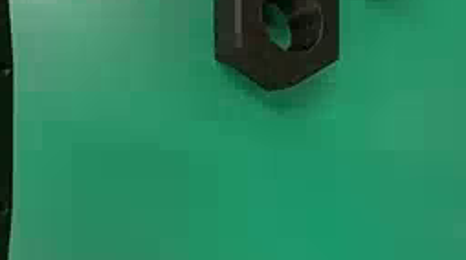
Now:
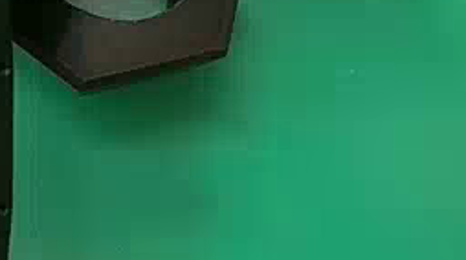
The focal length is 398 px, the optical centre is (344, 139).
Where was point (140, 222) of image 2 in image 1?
[287, 167]
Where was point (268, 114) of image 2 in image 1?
[336, 100]
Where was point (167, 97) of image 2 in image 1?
[289, 100]
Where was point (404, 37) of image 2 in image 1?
[401, 39]
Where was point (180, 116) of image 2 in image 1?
[296, 109]
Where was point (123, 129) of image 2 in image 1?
[273, 120]
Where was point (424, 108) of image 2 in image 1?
[420, 81]
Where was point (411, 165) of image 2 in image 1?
[418, 117]
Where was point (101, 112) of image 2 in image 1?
[262, 113]
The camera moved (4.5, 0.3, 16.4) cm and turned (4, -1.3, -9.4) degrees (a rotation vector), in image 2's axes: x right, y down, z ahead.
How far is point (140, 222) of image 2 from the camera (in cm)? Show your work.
Match in image 1: (287, 167)
Lens distortion: small
With the camera's turn undone = (287, 167) rotated by (-4, 1.3, 9.4) degrees = (290, 186)
Disparity in x = 290 - 140 = 150 px
Pixels from centre = 290 - 344 = -54 px
Depth = (focal length · move right - pixels from centre · move ahead) / disparity = (398 · 4.5 - (-54) · 16.4) / 150 = (1791 - (-885.6)) / 150 = 2676.6 / 150 = 17.8 cm
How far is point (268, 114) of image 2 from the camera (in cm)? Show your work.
Match in image 1: (336, 100)
Lens distortion: small
With the camera's turn undone = (336, 100) rotated by (-4, 1.3, 9.4) degrees = (349, 128)
Disparity in x = 349 - 268 = 81 px
Pixels from centre = 349 - 344 = 5 px
Depth = (focal length · move right - pixels from centre · move ahead) / disparity = (398 · 4.5 - 5 · 16.4) / 81 = (1791 - 82) / 81 = 1709 / 81 = 21.1 cm
